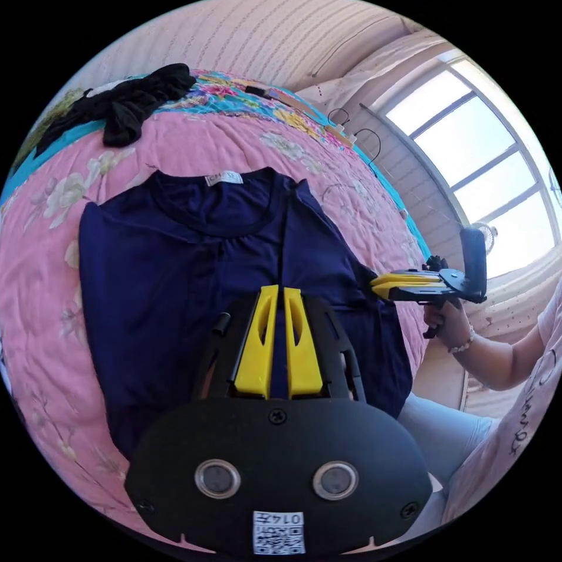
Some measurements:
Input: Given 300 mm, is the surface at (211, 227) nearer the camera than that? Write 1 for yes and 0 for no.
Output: 1
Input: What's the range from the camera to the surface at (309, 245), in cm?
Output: Roughly 24.6 cm.
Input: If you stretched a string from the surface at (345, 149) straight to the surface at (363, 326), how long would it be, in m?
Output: It's about 0.914 m.
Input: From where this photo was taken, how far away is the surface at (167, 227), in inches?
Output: The surface at (167, 227) sits about 6.2 in away.
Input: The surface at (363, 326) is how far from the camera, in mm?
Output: It's 247 mm away.
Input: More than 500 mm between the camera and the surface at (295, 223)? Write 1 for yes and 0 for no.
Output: 0
